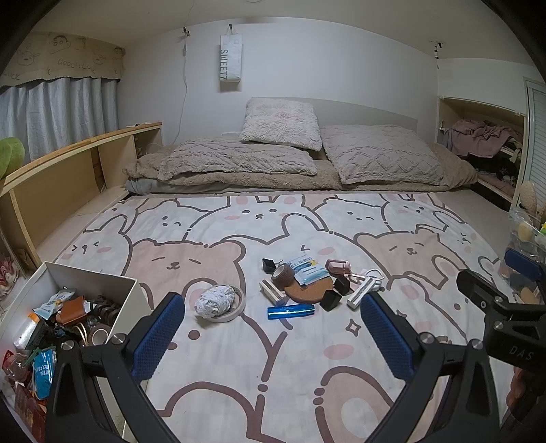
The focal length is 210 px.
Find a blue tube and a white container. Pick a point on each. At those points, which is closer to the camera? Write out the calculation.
Blue tube: pixel (275, 312), depth ≈ 33.6 cm
White container: pixel (112, 286), depth ≈ 24.2 cm
Depths: 24.2 < 33.6
Closer: white container
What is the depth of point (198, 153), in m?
0.783
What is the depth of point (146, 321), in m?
0.077
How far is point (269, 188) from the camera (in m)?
0.826
